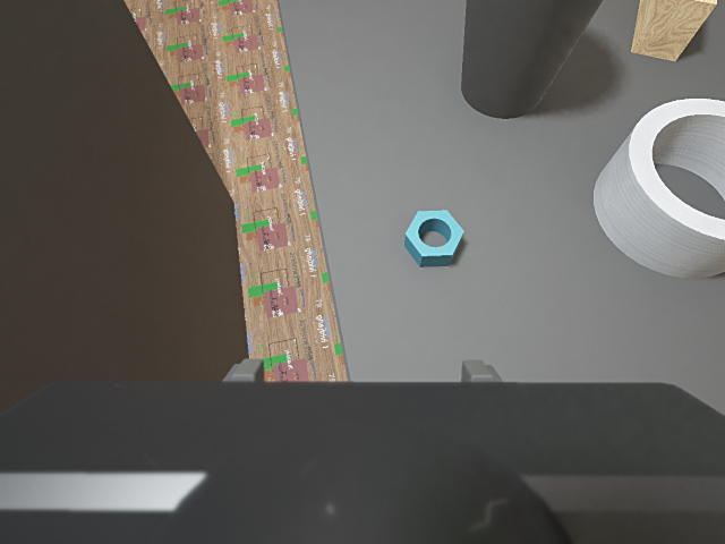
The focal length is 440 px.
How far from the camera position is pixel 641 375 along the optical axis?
255 mm

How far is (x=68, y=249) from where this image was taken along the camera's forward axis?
1.563 feet

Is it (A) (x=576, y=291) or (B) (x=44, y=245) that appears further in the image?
(B) (x=44, y=245)

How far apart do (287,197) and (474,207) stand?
1138 mm

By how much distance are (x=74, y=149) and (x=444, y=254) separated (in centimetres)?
48.9

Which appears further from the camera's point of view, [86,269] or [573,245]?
[86,269]

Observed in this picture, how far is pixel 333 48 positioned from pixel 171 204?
560 millimetres

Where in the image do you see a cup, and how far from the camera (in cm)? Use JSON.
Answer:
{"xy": [518, 50], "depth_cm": 27.4}

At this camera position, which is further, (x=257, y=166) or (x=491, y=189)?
(x=257, y=166)

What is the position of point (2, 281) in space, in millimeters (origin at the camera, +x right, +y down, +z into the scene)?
(-306, 8, 375)

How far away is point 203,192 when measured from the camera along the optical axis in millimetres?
1054

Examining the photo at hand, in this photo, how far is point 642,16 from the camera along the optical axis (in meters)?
0.358

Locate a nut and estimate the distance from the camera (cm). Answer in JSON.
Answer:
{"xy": [438, 226], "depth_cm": 29.0}

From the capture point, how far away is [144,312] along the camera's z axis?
62.5 cm

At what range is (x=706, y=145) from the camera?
0.952ft

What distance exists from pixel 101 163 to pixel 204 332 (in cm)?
38.2

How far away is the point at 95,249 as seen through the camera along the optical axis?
0.531 m

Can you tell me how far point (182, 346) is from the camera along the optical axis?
0.740 meters

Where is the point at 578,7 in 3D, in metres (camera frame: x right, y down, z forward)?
(0.120, -0.147, 0.245)
